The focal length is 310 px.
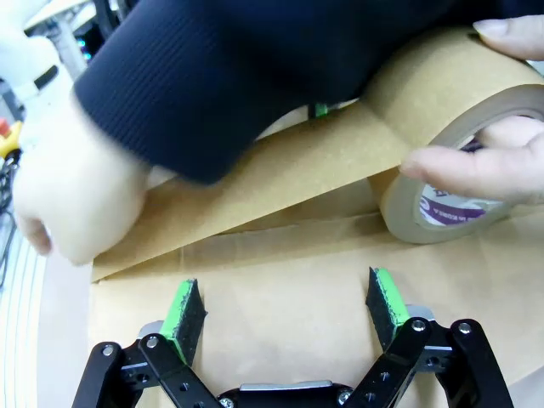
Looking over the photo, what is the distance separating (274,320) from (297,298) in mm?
15

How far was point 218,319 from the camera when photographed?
0.144 metres

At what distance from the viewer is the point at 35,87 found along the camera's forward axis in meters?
0.435

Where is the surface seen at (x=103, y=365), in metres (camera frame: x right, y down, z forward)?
(-0.053, 0.049, 0.081)

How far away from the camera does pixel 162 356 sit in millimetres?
87

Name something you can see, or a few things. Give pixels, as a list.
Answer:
- roll (427, 100)

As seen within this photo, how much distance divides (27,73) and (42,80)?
0.130 ft

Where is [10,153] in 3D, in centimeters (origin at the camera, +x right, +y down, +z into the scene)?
(-69.9, -16.4, 62.5)

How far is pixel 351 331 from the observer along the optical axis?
132 mm

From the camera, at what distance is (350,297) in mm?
142

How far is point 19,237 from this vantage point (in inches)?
20.61

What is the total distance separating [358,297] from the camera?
0.143 m

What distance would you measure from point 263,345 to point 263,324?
11 millimetres

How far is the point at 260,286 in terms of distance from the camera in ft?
0.503

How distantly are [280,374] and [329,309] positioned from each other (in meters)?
0.038
